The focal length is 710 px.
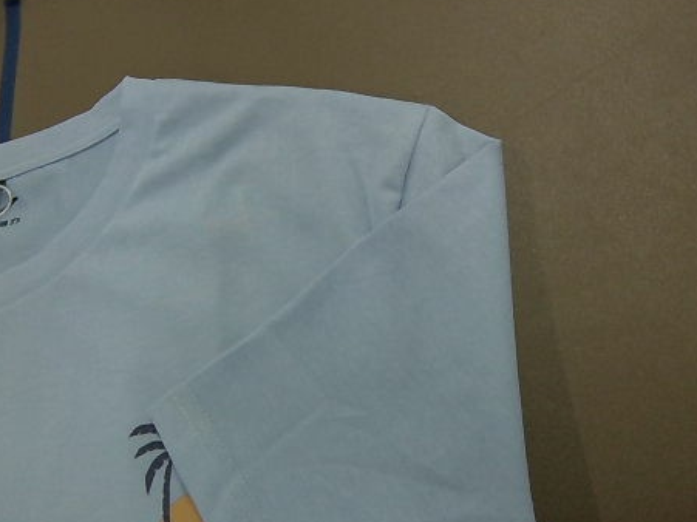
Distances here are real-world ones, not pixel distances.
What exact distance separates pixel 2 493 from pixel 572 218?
0.270 meters

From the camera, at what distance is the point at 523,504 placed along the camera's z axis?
9.43 inches

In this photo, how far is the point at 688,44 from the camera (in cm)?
30.3

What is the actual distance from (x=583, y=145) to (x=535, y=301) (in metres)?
0.071

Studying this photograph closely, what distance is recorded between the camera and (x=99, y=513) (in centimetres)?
29.3

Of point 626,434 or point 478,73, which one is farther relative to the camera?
point 478,73

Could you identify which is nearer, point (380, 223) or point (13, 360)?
point (380, 223)

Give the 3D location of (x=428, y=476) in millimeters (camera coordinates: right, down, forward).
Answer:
(29, 77, 256)

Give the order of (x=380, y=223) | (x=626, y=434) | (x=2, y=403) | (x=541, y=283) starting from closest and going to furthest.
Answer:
1. (x=626, y=434)
2. (x=541, y=283)
3. (x=380, y=223)
4. (x=2, y=403)

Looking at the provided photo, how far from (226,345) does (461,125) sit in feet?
0.461

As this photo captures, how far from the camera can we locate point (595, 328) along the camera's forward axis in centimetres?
26.9

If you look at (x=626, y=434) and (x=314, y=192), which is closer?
(x=626, y=434)

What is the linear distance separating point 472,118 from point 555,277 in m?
0.084

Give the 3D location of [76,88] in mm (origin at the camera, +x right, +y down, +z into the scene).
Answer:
(-149, -95, 391)

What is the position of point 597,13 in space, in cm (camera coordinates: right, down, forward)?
(11.1, -11.0, 32.1)

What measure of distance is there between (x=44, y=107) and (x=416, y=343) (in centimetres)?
25.4

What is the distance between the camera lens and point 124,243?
34.2 cm

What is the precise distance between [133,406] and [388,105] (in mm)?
176

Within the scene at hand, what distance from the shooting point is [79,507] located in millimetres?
297

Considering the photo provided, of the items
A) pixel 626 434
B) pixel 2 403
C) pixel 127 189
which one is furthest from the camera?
pixel 127 189

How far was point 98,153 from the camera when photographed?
1.210ft

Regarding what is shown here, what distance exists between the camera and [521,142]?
0.307m

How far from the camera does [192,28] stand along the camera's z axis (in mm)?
385
